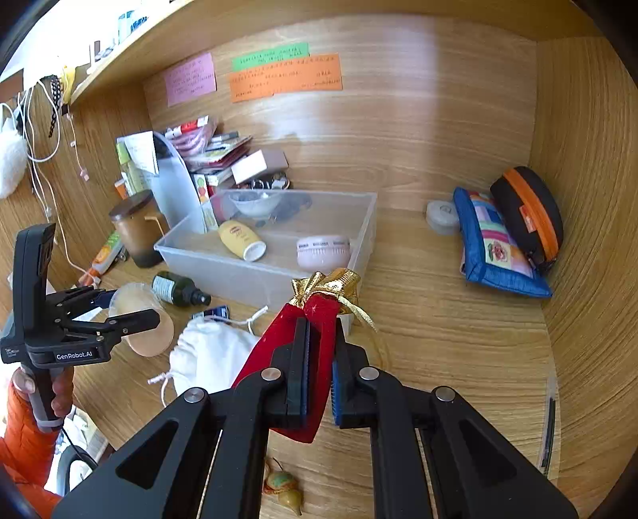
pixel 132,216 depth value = 0.300 meters.
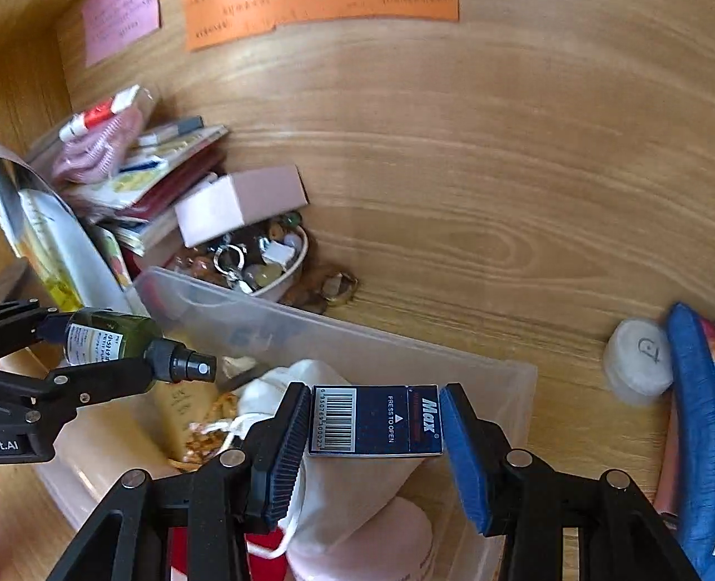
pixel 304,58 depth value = 0.190 meters.
